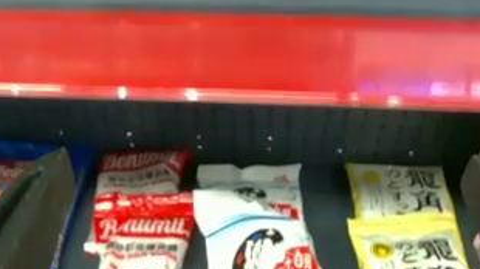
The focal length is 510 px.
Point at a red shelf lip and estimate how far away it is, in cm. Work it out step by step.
Location: (276, 59)
Opposite edges: (232, 102), (235, 13)
Span in the image = sqrt((235 - 232)^2 + (102 - 13)^2) = 89 px
Physical span: about 3.6 cm
Distance = focal length * physical span / span in the image = 510 * 3.6 / 89 = 20.6 cm
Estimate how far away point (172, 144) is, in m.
0.591
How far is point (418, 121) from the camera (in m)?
0.546
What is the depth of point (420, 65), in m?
0.209
